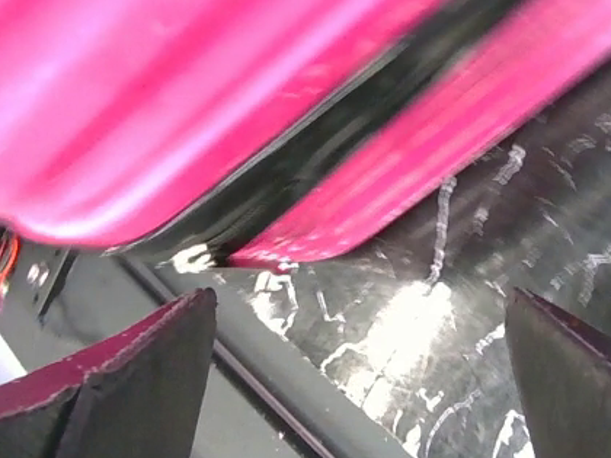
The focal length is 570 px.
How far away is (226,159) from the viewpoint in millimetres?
158

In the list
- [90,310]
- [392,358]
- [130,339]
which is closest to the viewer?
[130,339]

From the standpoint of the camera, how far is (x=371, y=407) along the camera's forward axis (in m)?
0.288

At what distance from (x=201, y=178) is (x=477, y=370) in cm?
16.6

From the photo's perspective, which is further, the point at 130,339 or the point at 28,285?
the point at 28,285

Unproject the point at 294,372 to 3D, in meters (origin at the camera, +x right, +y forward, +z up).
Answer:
(-0.006, 0.321, -0.080)

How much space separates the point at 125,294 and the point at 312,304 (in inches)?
6.02

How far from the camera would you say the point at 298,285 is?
0.321 meters

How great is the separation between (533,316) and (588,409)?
0.106ft

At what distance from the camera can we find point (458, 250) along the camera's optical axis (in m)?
0.270

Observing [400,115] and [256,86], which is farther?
[400,115]

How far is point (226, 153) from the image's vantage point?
0.511 ft

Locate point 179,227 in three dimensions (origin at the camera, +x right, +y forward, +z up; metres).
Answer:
(-0.038, 0.176, 0.000)

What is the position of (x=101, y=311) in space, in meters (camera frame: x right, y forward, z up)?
(-0.142, 0.413, -0.058)

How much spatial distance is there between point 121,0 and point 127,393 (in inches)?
2.95

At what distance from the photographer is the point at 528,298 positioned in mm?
126

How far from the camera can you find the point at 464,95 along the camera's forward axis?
7.41 inches

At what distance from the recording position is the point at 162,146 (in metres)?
0.151

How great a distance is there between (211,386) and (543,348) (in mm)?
267

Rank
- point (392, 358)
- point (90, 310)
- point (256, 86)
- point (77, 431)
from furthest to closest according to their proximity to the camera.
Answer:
1. point (90, 310)
2. point (392, 358)
3. point (256, 86)
4. point (77, 431)

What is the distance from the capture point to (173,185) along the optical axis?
0.160m

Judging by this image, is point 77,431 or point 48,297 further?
point 48,297

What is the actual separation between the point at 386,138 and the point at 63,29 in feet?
0.337
